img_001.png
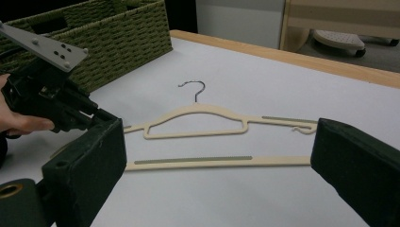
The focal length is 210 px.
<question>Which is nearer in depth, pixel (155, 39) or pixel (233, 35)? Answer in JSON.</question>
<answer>{"estimate": "pixel (155, 39)"}</answer>
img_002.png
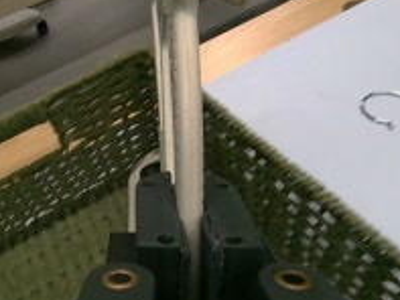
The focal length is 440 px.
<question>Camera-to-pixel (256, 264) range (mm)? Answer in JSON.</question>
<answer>{"estimate_mm": 81}</answer>
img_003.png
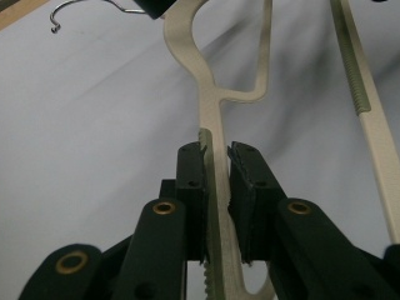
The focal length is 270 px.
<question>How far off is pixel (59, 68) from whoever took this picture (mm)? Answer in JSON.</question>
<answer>{"estimate_mm": 345}</answer>
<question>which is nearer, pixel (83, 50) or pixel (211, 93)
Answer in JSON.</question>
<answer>{"estimate": "pixel (211, 93)"}</answer>
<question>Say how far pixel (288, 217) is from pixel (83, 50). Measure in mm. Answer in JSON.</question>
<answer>{"estimate_mm": 346}</answer>
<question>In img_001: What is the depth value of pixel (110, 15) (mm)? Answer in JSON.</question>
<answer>{"estimate_mm": 627}</answer>
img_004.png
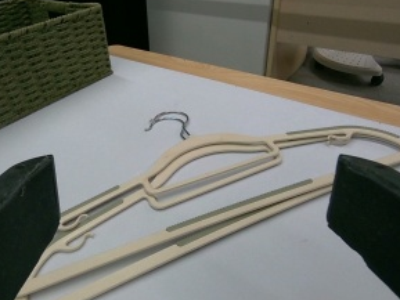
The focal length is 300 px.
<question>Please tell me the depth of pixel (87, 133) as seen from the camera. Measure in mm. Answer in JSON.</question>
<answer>{"estimate_mm": 391}</answer>
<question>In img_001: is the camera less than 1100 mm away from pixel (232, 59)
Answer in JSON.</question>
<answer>{"estimate": true}</answer>
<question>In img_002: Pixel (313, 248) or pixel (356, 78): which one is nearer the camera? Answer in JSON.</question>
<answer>{"estimate": "pixel (313, 248)"}</answer>
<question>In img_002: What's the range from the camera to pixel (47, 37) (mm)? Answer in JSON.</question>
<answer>{"estimate_mm": 1993}</answer>
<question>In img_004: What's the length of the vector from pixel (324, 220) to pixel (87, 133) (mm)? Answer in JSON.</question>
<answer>{"estimate_mm": 296}</answer>
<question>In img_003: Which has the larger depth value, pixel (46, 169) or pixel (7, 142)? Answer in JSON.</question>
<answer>{"estimate": "pixel (7, 142)"}</answer>
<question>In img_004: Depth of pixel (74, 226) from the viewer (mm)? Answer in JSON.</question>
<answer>{"estimate_mm": 268}</answer>
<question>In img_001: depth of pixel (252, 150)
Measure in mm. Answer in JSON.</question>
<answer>{"estimate_mm": 264}</answer>
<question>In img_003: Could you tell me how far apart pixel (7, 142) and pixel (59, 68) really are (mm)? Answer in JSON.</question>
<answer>{"estimate_mm": 118}</answer>
